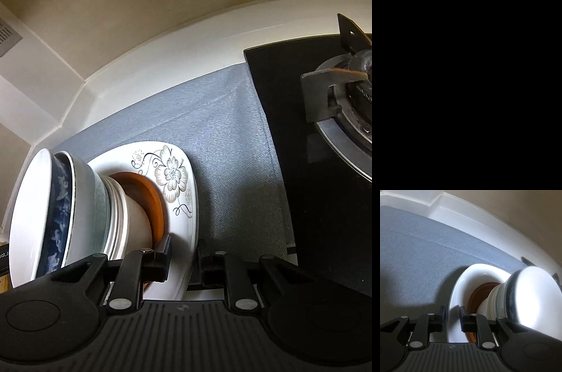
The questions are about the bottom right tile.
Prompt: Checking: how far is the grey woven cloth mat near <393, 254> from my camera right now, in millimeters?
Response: Roughly 189 millimeters.

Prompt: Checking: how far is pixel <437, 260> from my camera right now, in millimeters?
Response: Roughly 236 millimeters.

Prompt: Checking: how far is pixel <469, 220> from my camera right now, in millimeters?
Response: Roughly 415 millimeters.

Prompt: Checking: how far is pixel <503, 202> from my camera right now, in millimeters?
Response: Roughly 381 millimeters.

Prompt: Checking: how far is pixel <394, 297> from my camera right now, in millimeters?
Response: Roughly 158 millimeters.

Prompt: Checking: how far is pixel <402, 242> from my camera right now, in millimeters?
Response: Roughly 211 millimeters.

